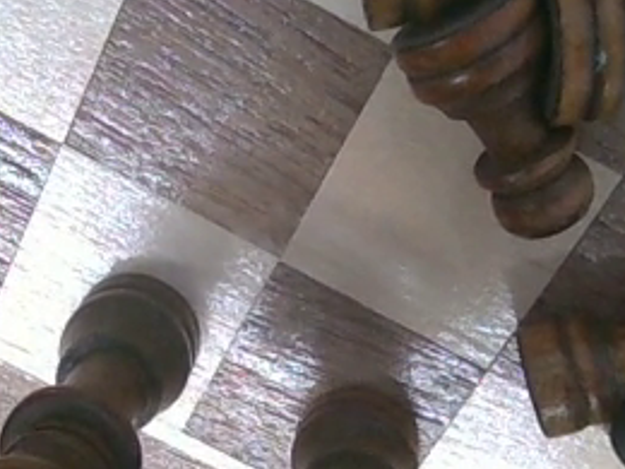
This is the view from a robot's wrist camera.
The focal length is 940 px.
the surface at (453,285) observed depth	5 in.
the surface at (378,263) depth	5 in.
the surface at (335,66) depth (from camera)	4 in.
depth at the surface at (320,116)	4 in.
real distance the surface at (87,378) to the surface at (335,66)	2 in.
